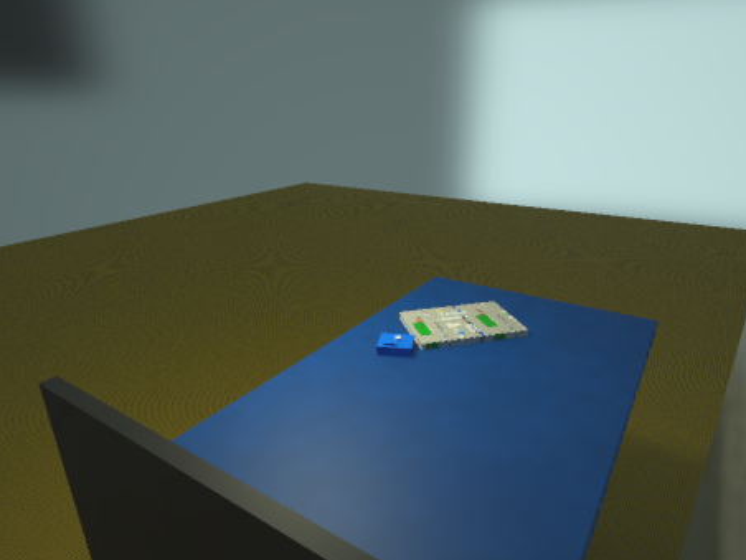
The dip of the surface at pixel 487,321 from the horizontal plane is 0°.
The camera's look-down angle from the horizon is 20°.
